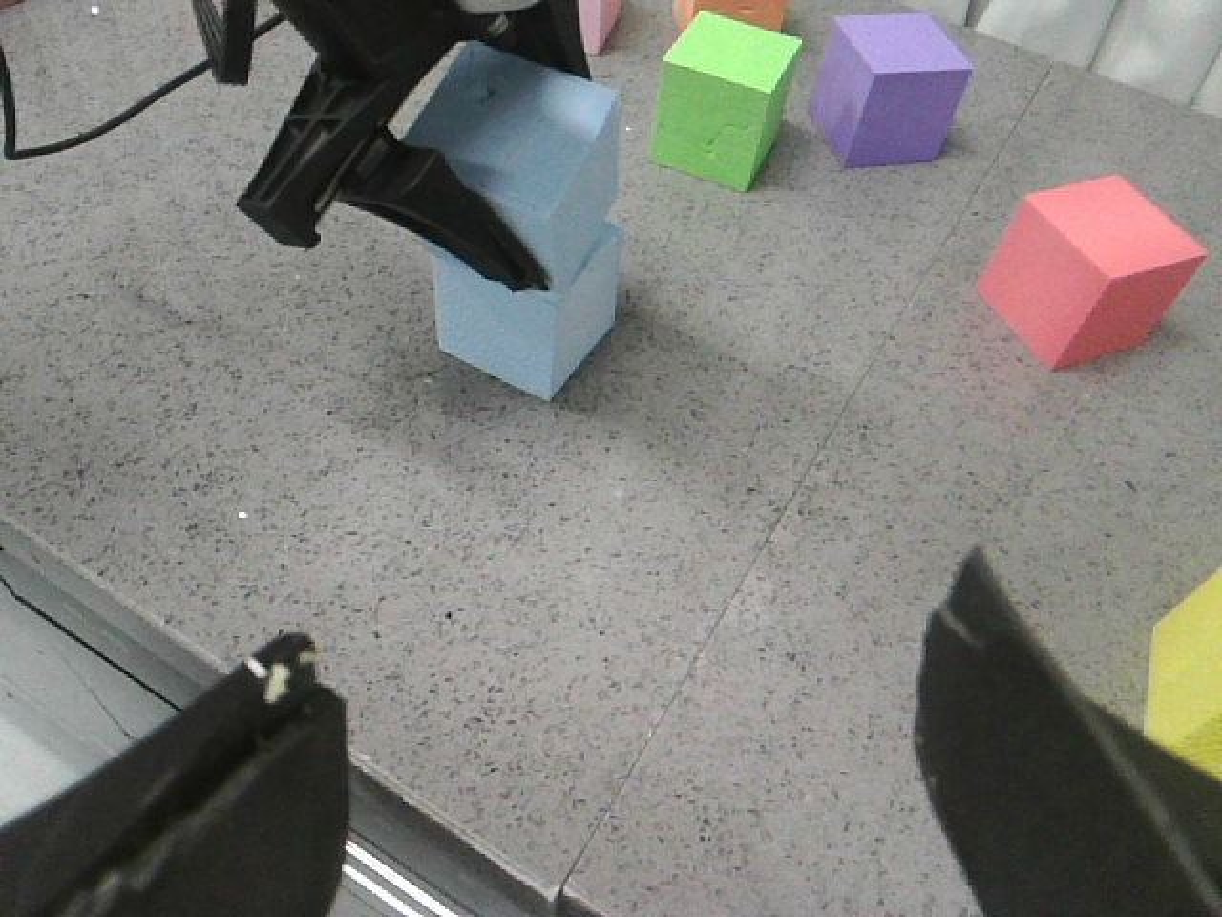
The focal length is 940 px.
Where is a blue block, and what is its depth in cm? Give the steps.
Location: (527, 132)
Opposite edges: (436, 92), (610, 206)
Apparent size = √((610 − 436)² + (206 − 92)²) = 208 px
Actual size ≈ 7.7 cm
Depth = focal length × actual size ÷ apparent size = 940 × 7.7 ÷ 208 = 34.8 cm
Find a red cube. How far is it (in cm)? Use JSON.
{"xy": [1093, 262], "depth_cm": 42.1}
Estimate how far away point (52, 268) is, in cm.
43.9
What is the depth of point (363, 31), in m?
0.28
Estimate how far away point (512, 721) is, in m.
0.33
